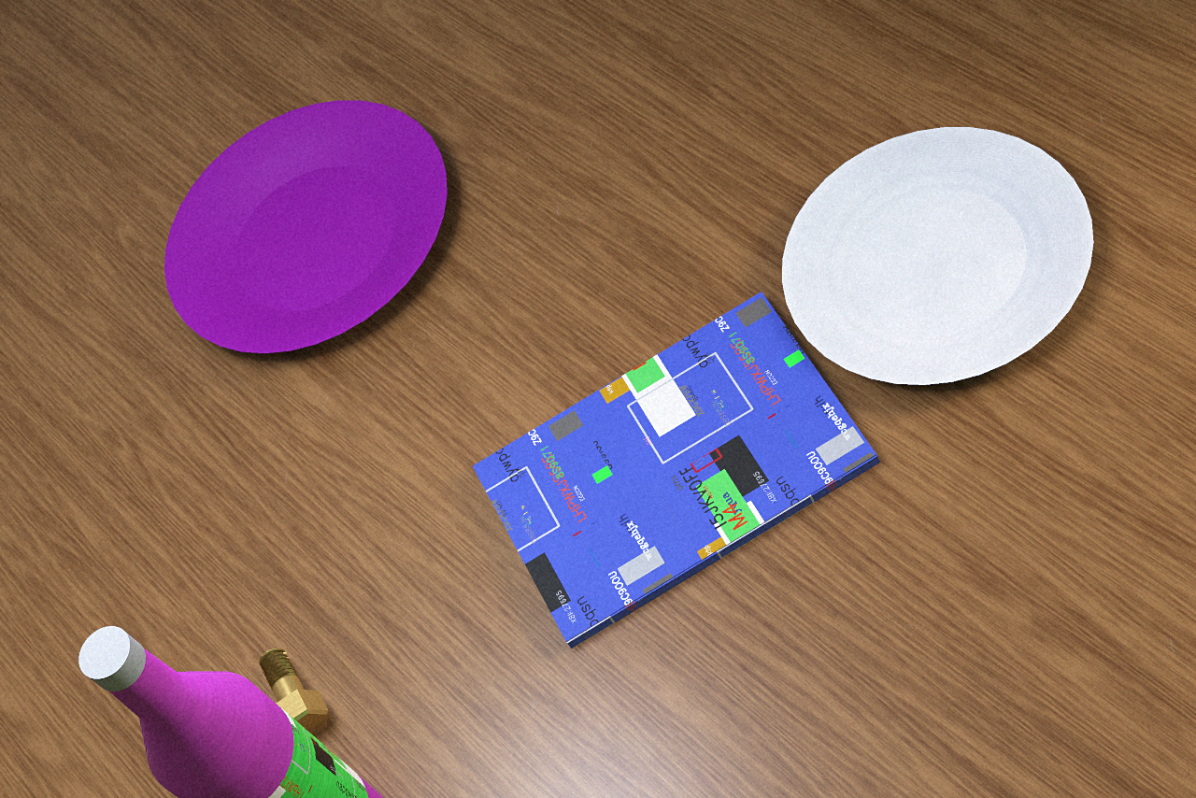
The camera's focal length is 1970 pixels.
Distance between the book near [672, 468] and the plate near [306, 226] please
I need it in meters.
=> The distance from the book near [672, 468] to the plate near [306, 226] is 0.41m.
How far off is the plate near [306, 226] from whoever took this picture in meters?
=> The estimated depth of the plate near [306, 226] from the camera is 1.56m.
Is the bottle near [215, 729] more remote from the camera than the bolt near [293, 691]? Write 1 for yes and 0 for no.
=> 0
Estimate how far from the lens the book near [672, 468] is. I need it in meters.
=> From the lens, the book near [672, 468] is about 1.33m away.
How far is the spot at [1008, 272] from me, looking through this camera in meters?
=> The distance from the camera to the spot at [1008, 272] is 1.33m.
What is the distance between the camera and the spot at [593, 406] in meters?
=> The distance between the lens and the spot at [593, 406] is 1.38m.
